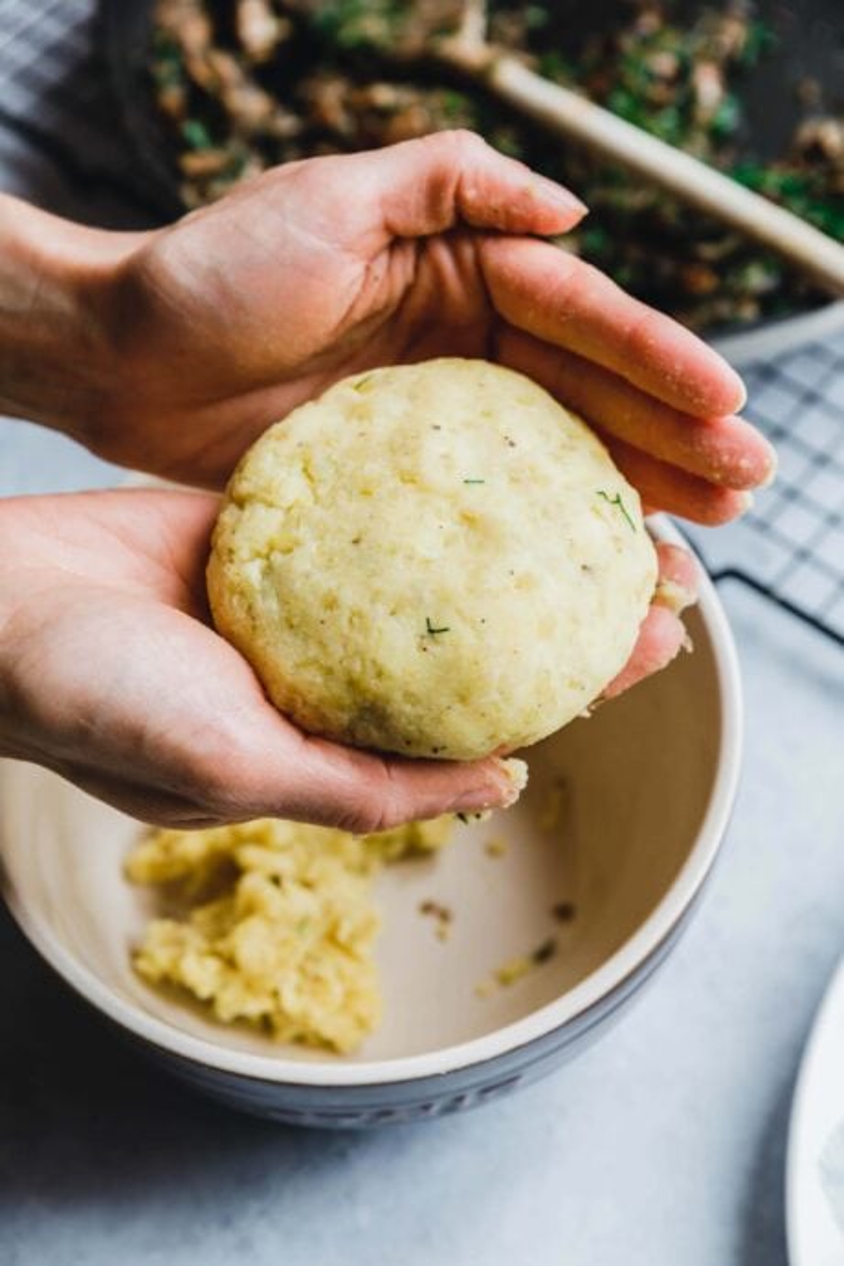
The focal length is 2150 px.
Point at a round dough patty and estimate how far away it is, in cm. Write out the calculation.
Pixel: (432, 560)
Endpoints: (211, 553), (655, 571)
Apparent size = √((655 − 211)² + (571 − 553)²) = 444 px
Actual size ≈ 11.0 cm
Distance = focal length × actual size ÷ apparent size = 2150 × 11.0 ÷ 444 = 53.3 cm
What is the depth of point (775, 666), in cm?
70.2
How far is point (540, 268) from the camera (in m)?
0.573
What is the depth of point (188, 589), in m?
0.585
